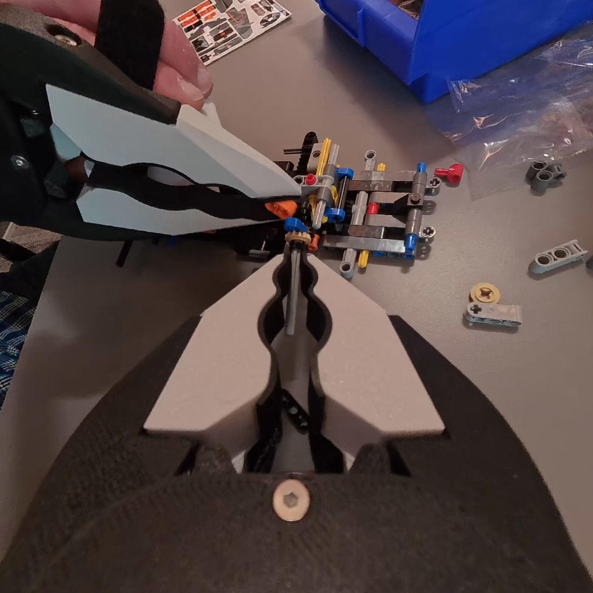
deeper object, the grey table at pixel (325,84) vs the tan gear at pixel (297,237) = the grey table
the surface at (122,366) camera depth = 7.8 inches
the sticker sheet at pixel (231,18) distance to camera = 13.6 inches
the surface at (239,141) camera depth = 5.2 inches
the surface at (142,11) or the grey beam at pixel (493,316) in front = the surface at (142,11)
